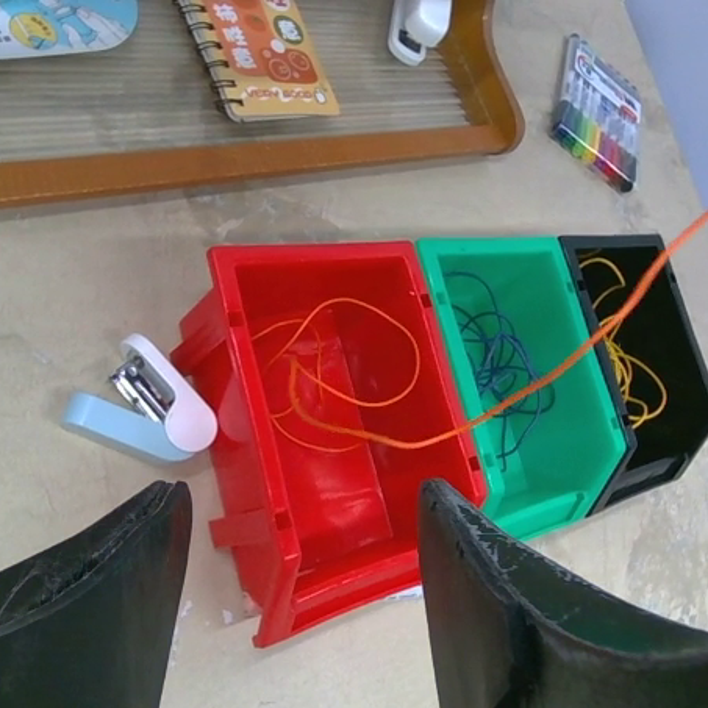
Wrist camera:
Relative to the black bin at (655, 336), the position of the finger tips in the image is lower.
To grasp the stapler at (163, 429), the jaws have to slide left.
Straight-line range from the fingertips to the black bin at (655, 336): 435 mm.
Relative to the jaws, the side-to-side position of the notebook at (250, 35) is 44 mm to the left.
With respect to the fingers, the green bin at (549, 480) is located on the right.
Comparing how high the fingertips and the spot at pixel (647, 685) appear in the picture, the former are higher.
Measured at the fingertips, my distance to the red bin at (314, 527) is 233 mm.
